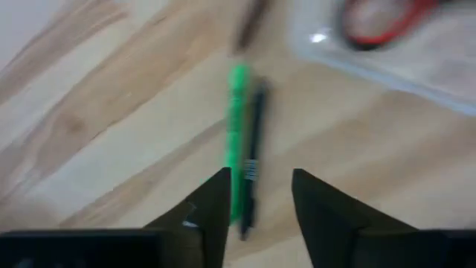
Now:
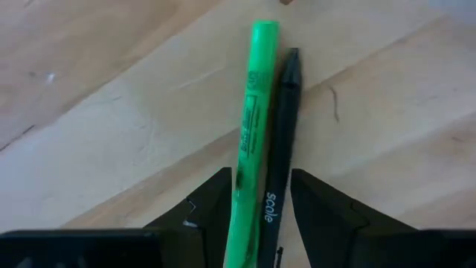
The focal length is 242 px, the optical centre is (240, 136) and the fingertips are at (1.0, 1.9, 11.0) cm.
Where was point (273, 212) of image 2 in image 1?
[252, 173]
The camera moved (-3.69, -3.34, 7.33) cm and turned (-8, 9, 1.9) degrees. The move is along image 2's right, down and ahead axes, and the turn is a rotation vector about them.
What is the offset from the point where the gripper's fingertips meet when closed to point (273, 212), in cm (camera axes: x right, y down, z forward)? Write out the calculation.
Match in image 1: (252, 173)
Lens distortion: small
Without the rotation = (252, 173) rotated by (8, -9, -1.9) degrees = (215, 139)
Parallax in y = 139 - 212 = -73 px
Pixels from centre = 139 - 136 = 3 px
Depth = (focal length * move down - pixels from centre * move ahead) / parallax = (242 * (-3.34) - 3 * 7.33) / (-73) = (-808.28 - 21.99) / (-73) = -830.27 / (-73) = 11.4 cm
Right of the camera = (x - centre x) * depth / focal length = (273 - 240) * 11.4 / 242 = 1.6 cm
Down from the camera = (y - centre y) * depth / focal length = (212 - 136) * 11.4 / 242 = 3.6 cm
Offset = (right, down, depth) - fingertips = (1.6, 3.6, 11.4) - (1.0, 1.9, 11.0) = (0.6, 1.7, 0.4) cm
Would the fingertips close on that exact spot? maybe
